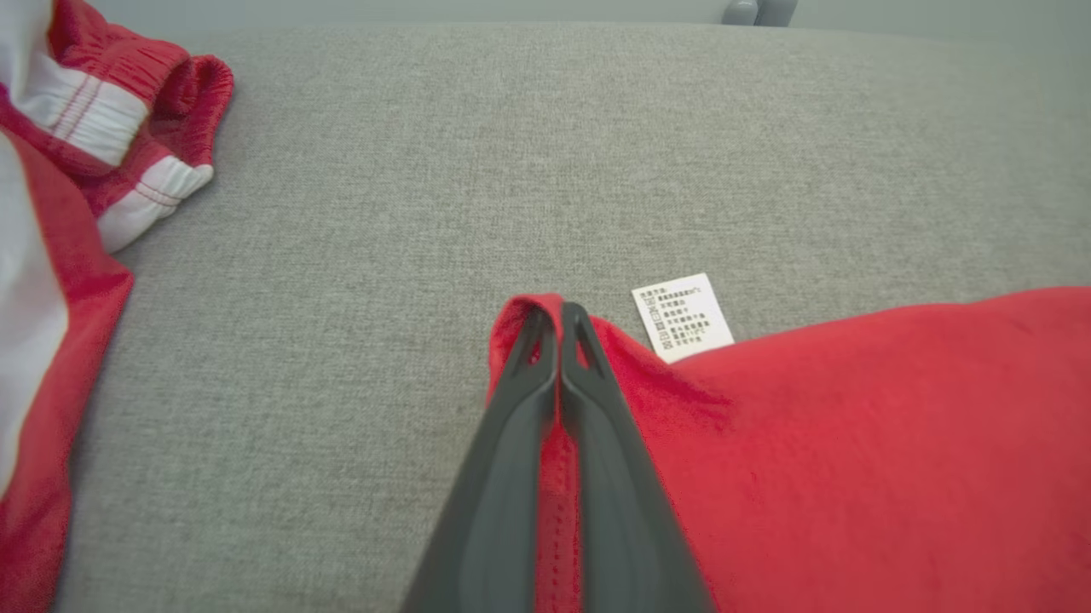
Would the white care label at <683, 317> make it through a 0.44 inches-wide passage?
No
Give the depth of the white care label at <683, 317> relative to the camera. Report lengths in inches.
5.1 inches
